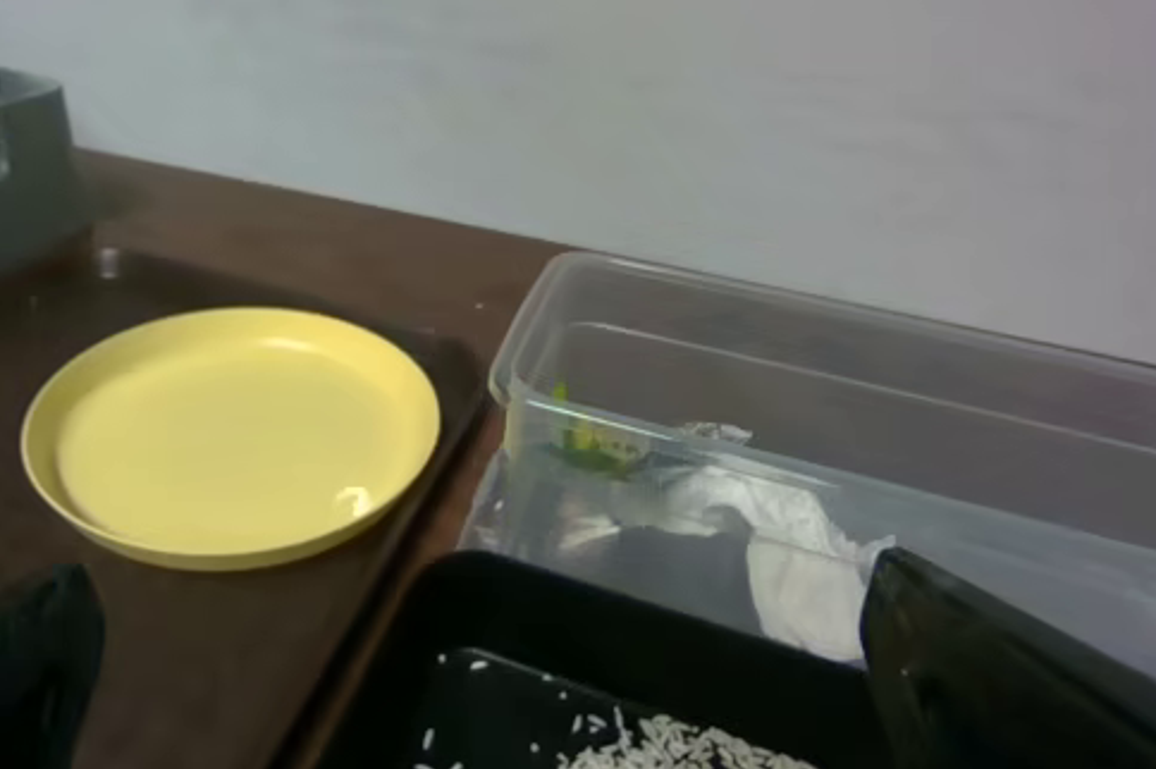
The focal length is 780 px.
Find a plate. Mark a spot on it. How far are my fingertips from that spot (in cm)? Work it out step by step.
Where the fingertips would meet: at (464, 625), depth ≈ 9.5 cm
Plate: at (230, 431), depth ≈ 37.5 cm
Forward = object depth - fingertip depth = 37.5 - 9.5 = 28.0 cm
Right of the fingertips ≈ -11.4 cm
Down from the fingertips ≈ 0.9 cm
Total distance = √(forward² + right² + down²) = √(28.0² + (-11.4)² + 0.9²) = 30.2 cm
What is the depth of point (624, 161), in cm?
57.6
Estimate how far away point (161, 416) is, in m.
0.378
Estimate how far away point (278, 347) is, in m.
0.425
